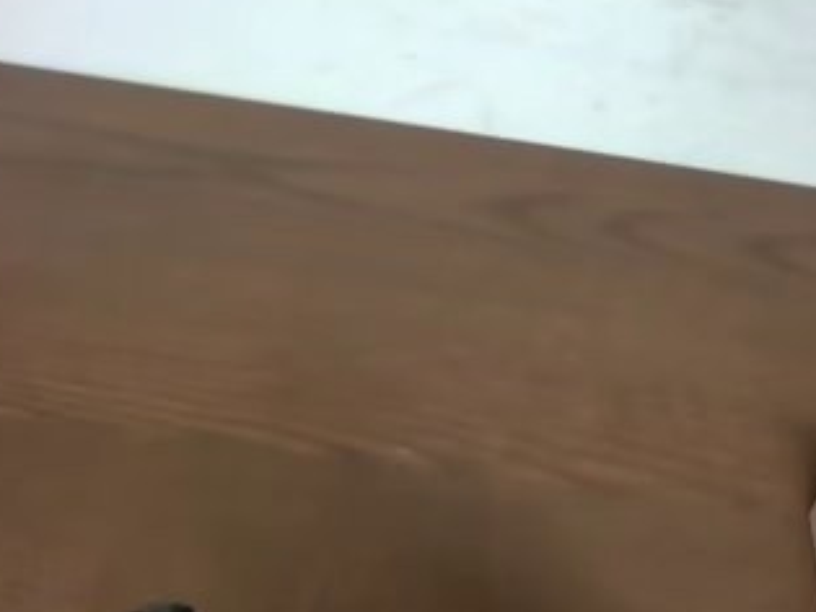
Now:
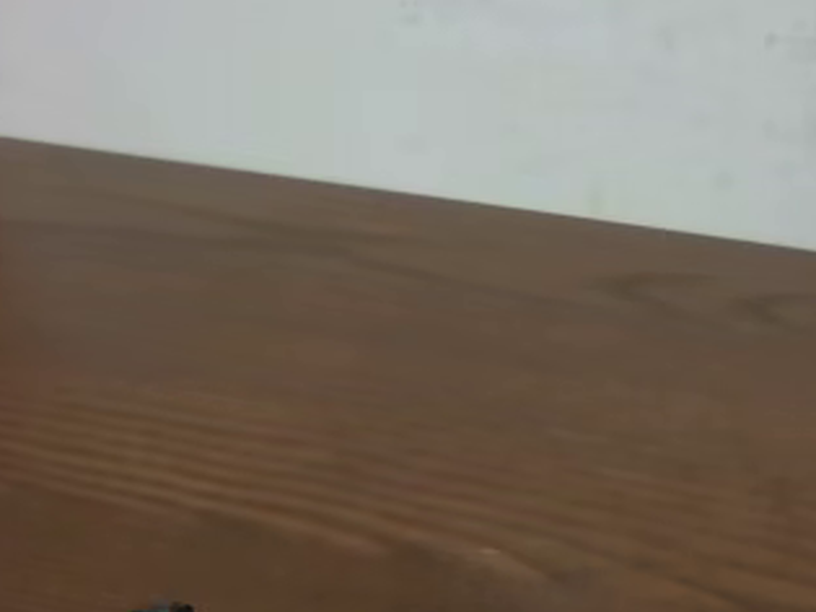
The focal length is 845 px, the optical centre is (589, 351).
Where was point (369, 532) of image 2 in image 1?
[313, 440]
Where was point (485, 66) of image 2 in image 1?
[383, 1]
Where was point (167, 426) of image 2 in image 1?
[145, 358]
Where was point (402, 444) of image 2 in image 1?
[333, 366]
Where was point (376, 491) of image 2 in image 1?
[316, 406]
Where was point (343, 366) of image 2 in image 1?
[279, 297]
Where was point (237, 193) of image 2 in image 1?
[162, 114]
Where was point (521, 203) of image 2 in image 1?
[422, 120]
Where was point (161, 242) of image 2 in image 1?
[103, 173]
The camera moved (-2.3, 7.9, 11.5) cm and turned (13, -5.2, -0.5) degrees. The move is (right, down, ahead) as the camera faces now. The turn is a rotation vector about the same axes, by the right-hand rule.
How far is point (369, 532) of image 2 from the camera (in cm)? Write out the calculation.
Match in image 1: (313, 440)
Lens distortion: small
Corrected for the turn = (313, 440) rotated by (-13, 5.2, 0.5) degrees = (383, 635)
Shift in y = 635 - 532 = 103 px
Pixels from centre = 635 - 351 = 284 px
Depth = (focal length * move down - pixels from centre * move ahead) / shift = (845 * 7.9 - 284 * 11.5) / 103 = (6675.5 - 3266) / 103 = 3409.5 / 103 = 33.1 cm
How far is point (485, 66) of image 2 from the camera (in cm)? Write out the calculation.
Match in image 1: (383, 1)
Lens distortion: small
Corrected for the turn = (383, 1) rotated by (-13, 5.2, 0.5) degrees = (475, 212)
Shift in y = 212 - 66 = 146 px
Pixels from centre = 212 - 351 = -139 px
Depth = (focal length * move down - pixels from centre * move ahead) / shift = (845 * 7.9 - (-139) * 11.5) / 146 = (6675.5 - (-1598.5)) / 146 = 8274 / 146 = 56.7 cm
